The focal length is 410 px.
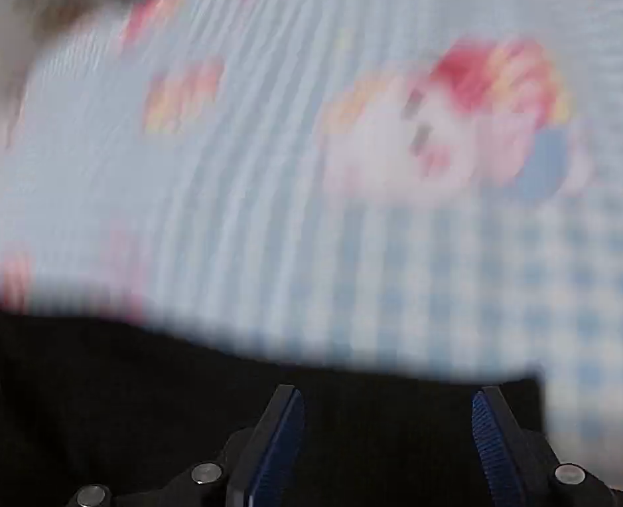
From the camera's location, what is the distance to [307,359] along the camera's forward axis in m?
0.252

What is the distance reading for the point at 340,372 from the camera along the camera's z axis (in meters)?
0.241

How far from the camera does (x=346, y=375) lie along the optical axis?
0.783 ft

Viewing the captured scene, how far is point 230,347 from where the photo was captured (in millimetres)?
278

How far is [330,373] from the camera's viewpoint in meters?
0.243

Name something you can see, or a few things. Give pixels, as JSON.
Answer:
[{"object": "garment", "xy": [187, 422]}]
